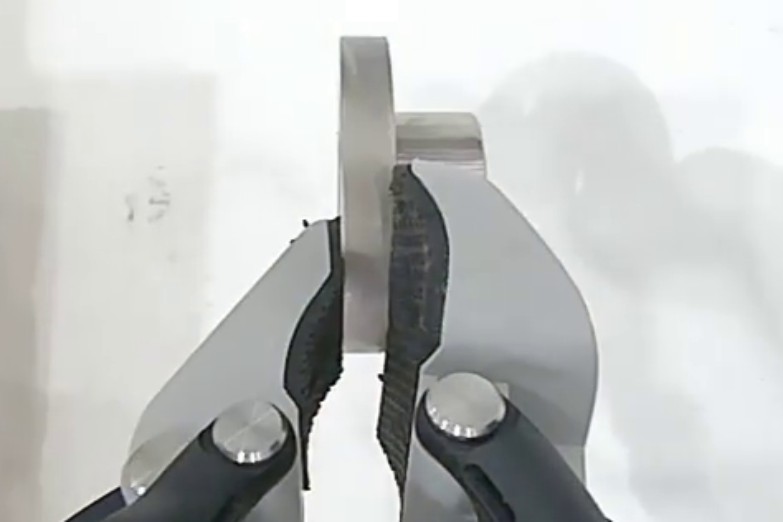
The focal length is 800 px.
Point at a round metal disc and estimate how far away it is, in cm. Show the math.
Position in the image: (362, 60)
Endpoints: (367, 37), (367, 351)
Size in the image = 351 - 37 = 314 px
Physical size ≈ 4.8 cm
Distance from the camera = focal length * physical size / size in the image = 800 * 4.8 / 314 = 12.2 cm
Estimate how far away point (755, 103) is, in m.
0.153
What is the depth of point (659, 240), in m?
0.166
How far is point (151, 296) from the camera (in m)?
0.275
